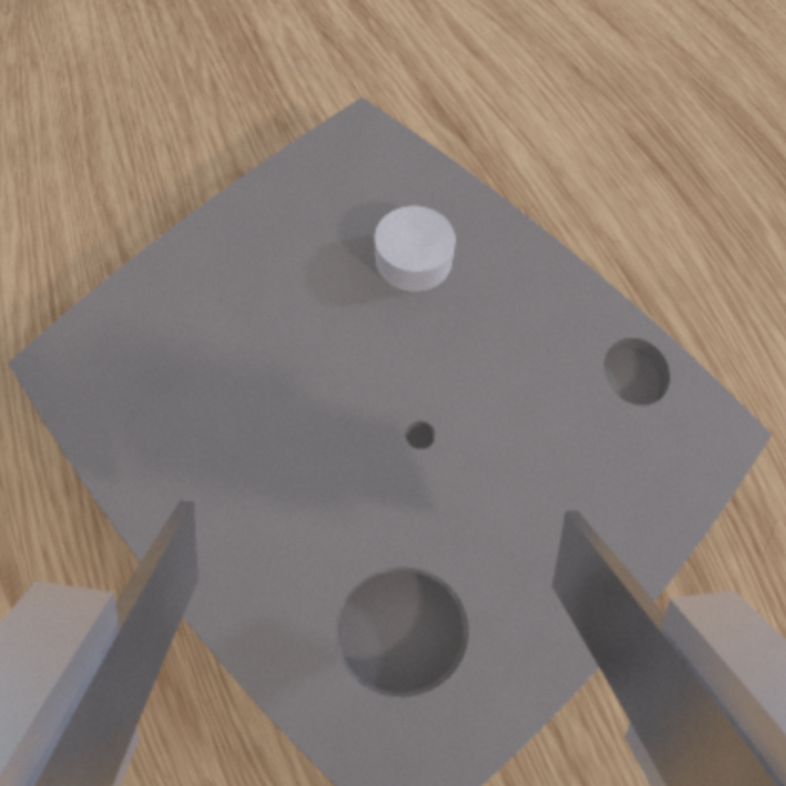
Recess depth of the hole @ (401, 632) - 0.013 m
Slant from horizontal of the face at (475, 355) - 0 degrees
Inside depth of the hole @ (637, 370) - 0.009 m
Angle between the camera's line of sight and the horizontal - 69 degrees
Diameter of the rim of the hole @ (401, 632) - 0.037 m
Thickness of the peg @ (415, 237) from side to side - 0.026 m
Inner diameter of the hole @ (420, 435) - 0.009 m
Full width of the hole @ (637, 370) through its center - 0.024 m
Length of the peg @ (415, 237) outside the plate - 0.012 m
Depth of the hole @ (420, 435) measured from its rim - 0.006 m
